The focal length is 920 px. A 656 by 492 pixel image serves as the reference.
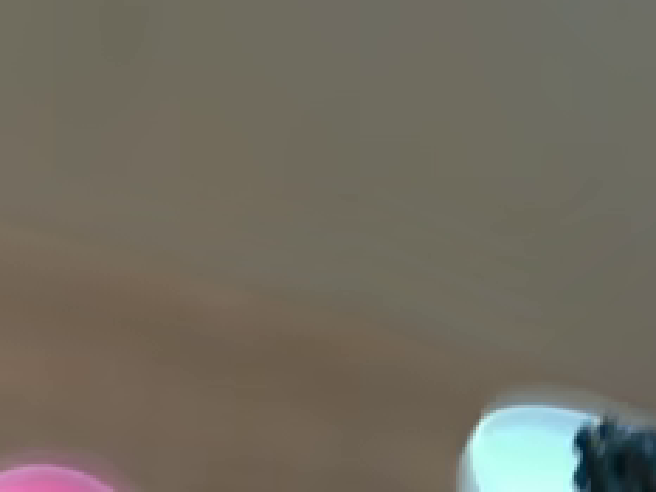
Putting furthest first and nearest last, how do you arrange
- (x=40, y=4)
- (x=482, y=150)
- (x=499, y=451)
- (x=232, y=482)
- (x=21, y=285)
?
(x=482, y=150), (x=40, y=4), (x=21, y=285), (x=232, y=482), (x=499, y=451)

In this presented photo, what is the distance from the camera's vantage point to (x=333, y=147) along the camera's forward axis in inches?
25.28

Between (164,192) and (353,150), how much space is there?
5.32 inches

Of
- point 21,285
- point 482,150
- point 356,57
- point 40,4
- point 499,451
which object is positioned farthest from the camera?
point 482,150

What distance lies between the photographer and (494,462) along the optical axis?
386mm

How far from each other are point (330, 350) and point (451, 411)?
82mm

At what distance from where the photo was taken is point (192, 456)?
44.9cm

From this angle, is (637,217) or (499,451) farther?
(637,217)

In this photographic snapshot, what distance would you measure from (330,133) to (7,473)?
350 millimetres

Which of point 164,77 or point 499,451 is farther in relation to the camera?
point 164,77

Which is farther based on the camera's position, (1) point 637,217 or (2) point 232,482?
(1) point 637,217

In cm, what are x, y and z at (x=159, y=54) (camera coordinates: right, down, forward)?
(-11.3, -12.7, 59.3)

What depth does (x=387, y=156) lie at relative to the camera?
65.1cm

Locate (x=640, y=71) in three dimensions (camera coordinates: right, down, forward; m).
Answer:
(0.210, -0.121, 0.653)

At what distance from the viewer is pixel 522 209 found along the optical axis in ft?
2.249

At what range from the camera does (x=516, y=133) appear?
0.659 m

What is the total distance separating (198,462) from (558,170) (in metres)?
0.358

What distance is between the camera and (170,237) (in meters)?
0.653

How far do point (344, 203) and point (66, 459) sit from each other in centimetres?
31.1

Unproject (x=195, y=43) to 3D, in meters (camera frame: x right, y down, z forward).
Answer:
(-0.088, -0.135, 0.593)

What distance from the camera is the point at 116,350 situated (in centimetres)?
50.1

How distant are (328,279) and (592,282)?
197mm

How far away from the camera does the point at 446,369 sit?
25.35 inches
